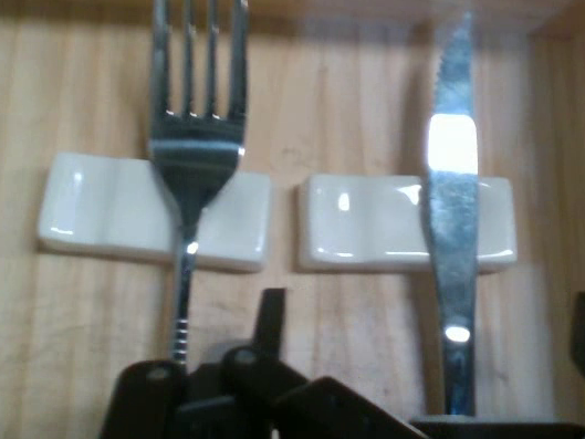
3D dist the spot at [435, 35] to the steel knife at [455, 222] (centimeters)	8
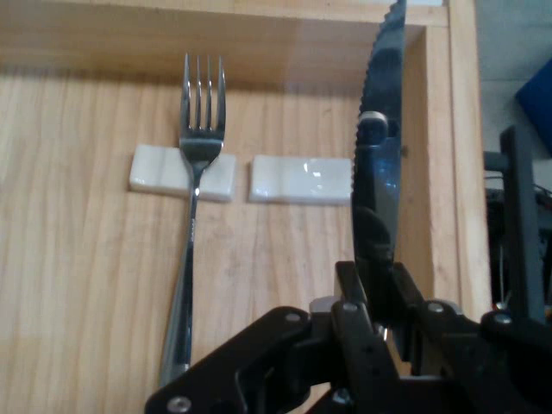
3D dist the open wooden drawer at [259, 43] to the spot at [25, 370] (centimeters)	28
